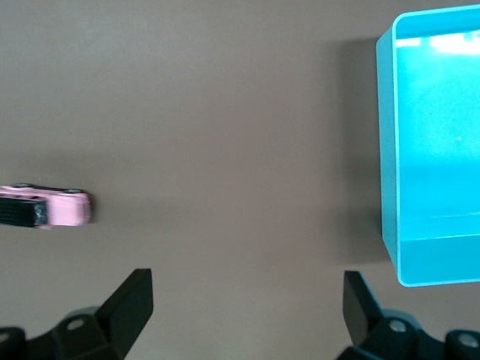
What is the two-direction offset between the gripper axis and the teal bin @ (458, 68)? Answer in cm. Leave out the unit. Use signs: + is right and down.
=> [26.8, -15.0]
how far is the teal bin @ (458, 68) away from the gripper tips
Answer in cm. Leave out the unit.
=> 42.6
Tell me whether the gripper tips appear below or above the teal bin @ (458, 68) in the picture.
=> below
